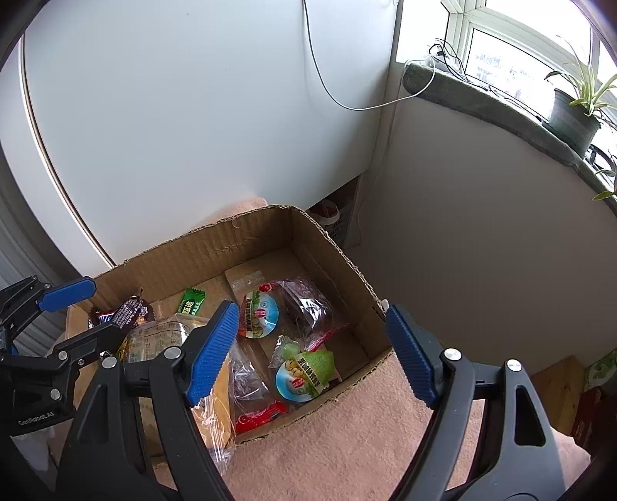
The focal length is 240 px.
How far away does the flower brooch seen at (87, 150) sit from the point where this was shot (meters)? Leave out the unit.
No flower brooch in this image.
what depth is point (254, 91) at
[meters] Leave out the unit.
0.248
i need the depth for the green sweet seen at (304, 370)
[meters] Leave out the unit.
0.156
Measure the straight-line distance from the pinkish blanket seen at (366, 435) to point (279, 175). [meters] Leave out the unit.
0.374
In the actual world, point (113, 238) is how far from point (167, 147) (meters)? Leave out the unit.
0.122
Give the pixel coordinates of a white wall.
(193, 115)
